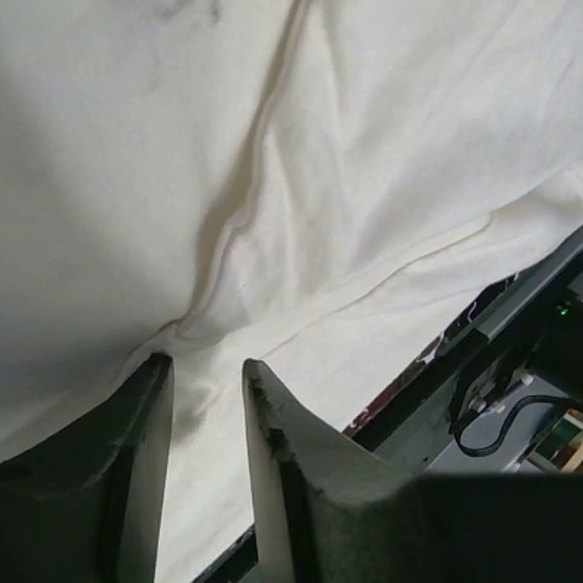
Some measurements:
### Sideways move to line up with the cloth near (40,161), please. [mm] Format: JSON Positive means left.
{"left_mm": 27}

